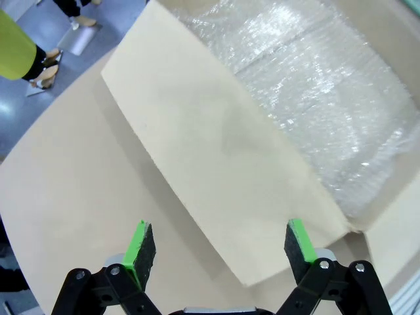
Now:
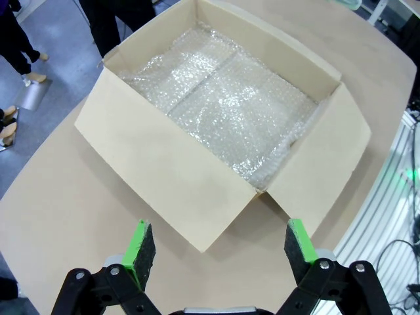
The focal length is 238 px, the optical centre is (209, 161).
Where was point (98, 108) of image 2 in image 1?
[134, 53]
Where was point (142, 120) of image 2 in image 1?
[196, 78]
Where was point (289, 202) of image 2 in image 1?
[384, 249]
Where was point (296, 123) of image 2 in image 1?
[397, 130]
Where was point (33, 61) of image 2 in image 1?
[83, 4]
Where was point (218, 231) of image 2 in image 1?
[279, 271]
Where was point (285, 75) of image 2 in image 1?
[390, 62]
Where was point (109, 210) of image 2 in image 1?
[130, 195]
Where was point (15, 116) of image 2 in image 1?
[58, 59]
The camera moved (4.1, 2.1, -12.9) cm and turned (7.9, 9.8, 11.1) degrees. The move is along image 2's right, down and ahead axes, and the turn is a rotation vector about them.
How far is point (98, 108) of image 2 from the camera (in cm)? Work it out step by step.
In image 1: (134, 53)
Lens distortion: too large to triangulate
Depth by eye ≈ 38.2 cm
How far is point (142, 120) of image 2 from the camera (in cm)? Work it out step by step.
In image 1: (196, 78)
Lens distortion: small
Corrected for the turn = (196, 78) rotated by (-7.9, -9.8, -11.1) degrees = (143, 119)
Disparity in x = 143 - 142 = 1 px, too small to triangulate
Depth by eye ≈ 35.6 cm
